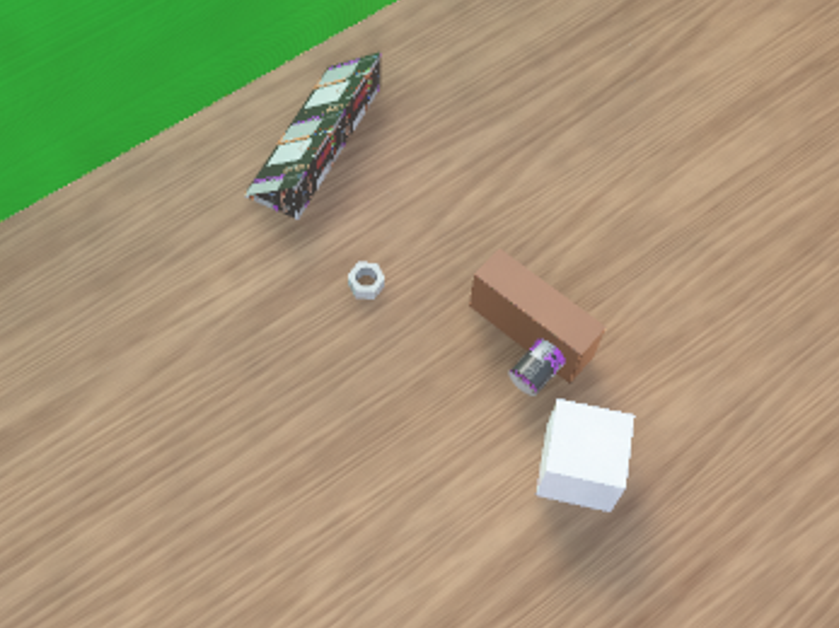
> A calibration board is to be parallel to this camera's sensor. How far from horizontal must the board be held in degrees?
approximately 27 degrees
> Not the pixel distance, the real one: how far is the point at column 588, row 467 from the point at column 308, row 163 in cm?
approximately 24.3 cm
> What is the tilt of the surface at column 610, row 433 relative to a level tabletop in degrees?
approximately 0 degrees
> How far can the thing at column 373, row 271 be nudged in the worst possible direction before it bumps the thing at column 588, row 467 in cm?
approximately 12.5 cm
